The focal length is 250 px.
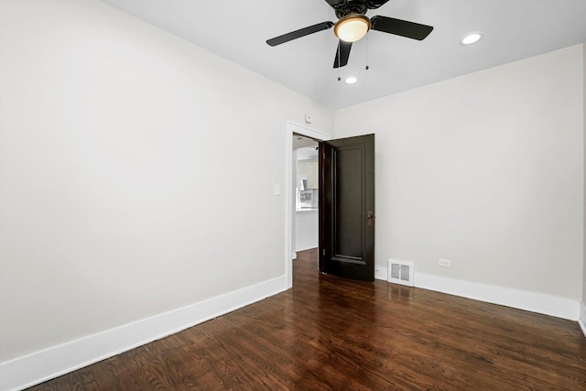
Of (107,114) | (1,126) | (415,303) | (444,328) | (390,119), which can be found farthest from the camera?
(390,119)

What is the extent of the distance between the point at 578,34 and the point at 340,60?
89.6 inches

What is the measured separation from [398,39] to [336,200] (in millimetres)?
2312

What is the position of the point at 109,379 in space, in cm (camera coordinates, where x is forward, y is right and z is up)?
(168, -124, -124)

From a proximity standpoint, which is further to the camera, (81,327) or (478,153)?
(478,153)

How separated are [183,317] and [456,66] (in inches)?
158

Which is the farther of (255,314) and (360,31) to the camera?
(255,314)

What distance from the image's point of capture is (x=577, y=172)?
8.25 ft

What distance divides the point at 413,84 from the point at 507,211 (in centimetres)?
196

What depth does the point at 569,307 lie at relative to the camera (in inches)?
98.8

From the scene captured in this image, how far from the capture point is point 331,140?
4.06 meters

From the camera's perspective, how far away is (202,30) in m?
2.28

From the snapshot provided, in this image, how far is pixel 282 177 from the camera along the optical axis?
3.36m

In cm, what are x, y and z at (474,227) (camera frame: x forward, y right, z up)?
(306, 224, -39)

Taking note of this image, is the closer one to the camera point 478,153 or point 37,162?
point 37,162

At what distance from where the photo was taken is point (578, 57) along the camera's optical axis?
8.27 feet

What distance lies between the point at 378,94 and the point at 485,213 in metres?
2.15

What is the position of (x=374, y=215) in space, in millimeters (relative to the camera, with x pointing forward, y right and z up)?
(3650, 1190, -296)

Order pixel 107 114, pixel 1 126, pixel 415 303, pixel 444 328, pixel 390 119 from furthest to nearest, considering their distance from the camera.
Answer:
pixel 390 119, pixel 415 303, pixel 444 328, pixel 107 114, pixel 1 126

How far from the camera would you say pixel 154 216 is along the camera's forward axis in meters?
2.20

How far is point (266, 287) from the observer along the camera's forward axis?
3.12 metres

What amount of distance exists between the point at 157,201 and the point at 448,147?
3.48 meters

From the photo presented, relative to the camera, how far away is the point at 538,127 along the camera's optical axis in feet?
8.84
